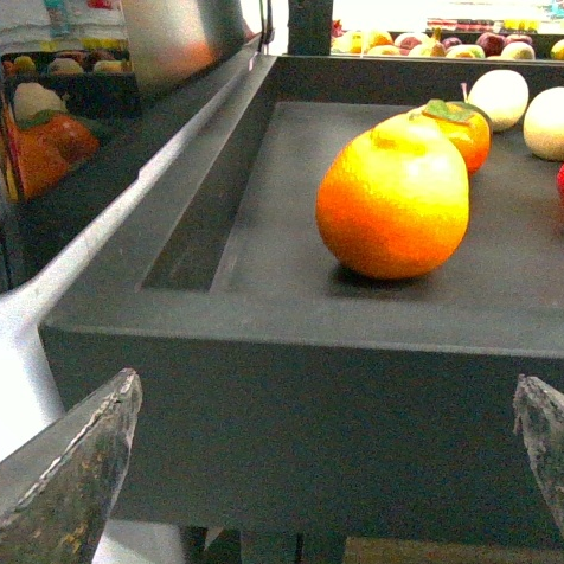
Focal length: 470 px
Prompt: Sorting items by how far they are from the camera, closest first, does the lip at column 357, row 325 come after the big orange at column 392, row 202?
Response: no

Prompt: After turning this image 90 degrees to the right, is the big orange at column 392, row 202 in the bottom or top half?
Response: bottom

